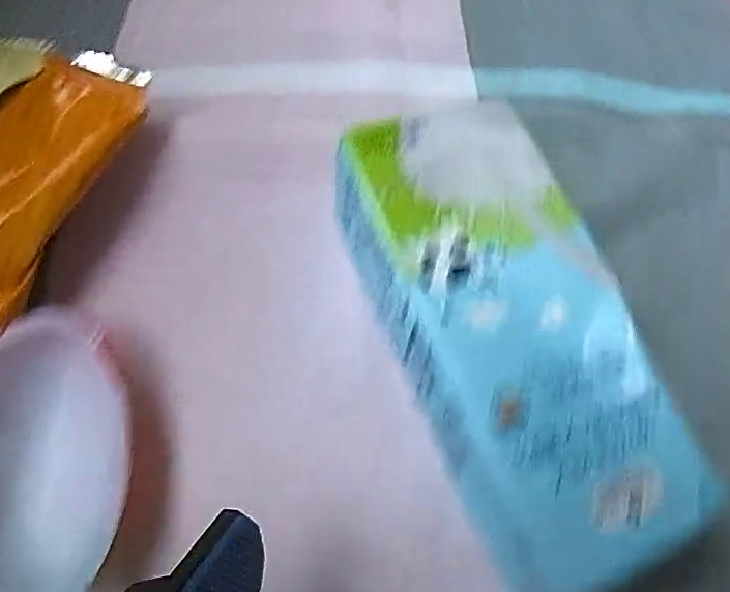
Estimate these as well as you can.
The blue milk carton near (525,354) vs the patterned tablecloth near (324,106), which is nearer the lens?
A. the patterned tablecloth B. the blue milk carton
B

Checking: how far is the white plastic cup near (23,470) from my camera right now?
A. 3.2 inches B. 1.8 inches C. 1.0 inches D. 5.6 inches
D

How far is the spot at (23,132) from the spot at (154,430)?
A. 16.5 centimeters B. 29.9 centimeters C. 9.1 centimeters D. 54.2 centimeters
C

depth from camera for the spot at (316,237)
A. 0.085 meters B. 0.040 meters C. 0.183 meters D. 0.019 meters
C

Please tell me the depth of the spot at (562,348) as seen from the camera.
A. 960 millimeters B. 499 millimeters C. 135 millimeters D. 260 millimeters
C

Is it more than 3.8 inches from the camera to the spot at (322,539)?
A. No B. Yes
B

